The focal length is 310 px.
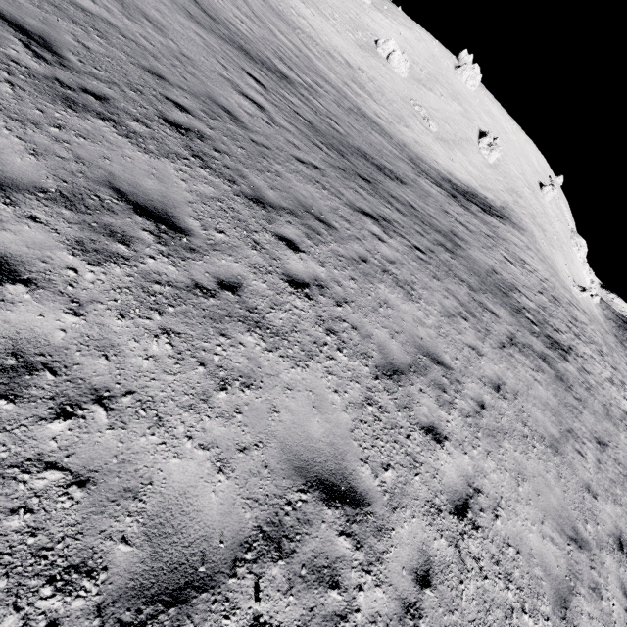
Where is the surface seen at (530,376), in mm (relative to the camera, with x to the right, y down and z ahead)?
(6738, 1962, 9734)

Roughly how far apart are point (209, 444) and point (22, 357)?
1.62 m

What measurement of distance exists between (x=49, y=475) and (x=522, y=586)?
19.1 ft

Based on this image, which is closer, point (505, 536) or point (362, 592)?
point (362, 592)

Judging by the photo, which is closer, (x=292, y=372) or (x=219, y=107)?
(x=292, y=372)

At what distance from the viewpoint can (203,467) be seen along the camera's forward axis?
8.94ft

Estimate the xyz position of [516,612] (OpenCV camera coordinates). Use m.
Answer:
(2.60, 3.83, 4.01)

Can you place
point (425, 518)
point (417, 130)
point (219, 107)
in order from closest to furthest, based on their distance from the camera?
point (425, 518) → point (219, 107) → point (417, 130)

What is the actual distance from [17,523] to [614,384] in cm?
2603

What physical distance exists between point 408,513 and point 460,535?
1002mm

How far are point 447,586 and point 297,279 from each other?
4.47m

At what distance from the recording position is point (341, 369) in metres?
4.61

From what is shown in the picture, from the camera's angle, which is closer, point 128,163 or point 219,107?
point 128,163

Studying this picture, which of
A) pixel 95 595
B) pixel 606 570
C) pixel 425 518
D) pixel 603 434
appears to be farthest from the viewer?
pixel 603 434

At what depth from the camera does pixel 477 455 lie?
5.50 m

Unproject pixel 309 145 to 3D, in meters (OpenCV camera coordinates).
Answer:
(-0.16, -5.95, 11.09)

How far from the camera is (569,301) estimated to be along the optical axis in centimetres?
2781

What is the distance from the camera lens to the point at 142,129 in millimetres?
5332

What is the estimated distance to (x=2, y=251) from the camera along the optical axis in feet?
9.14

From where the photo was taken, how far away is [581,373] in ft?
47.3

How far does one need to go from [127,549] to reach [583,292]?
8645 cm

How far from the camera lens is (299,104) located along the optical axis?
14.8 metres

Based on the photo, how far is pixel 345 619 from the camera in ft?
8.98
